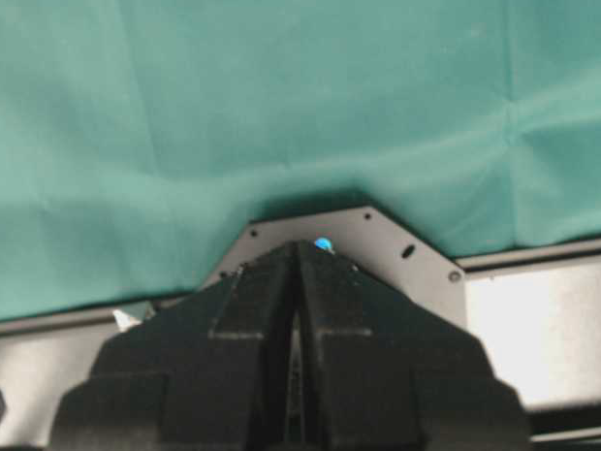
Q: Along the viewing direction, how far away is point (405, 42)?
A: 0.401 m
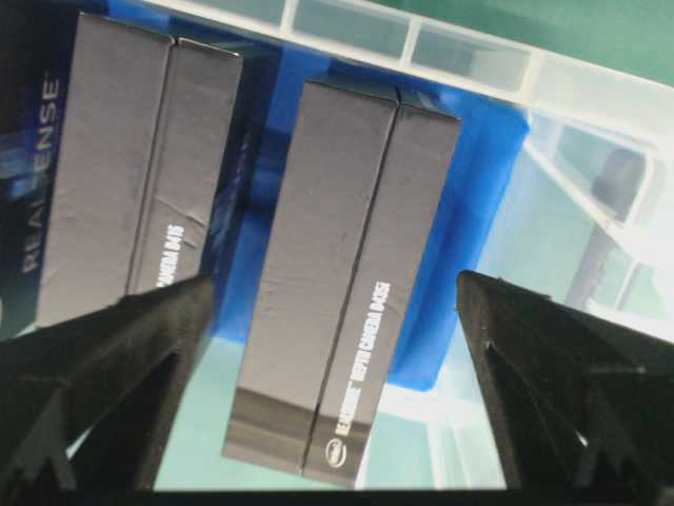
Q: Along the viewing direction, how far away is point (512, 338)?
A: 0.121 m
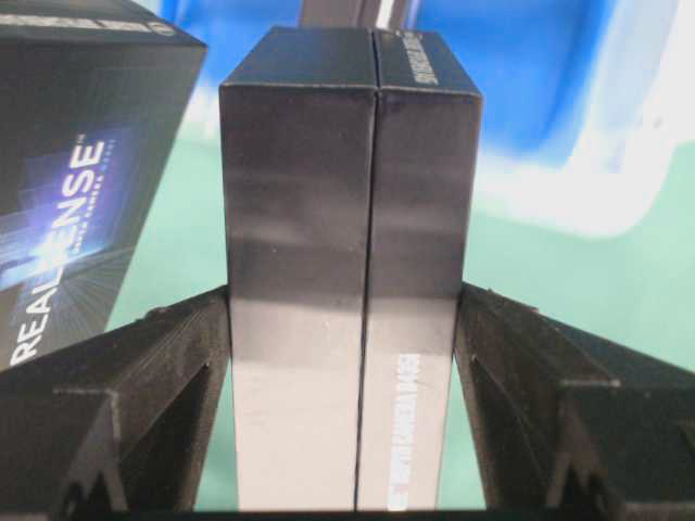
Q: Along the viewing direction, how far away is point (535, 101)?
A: 0.441 m
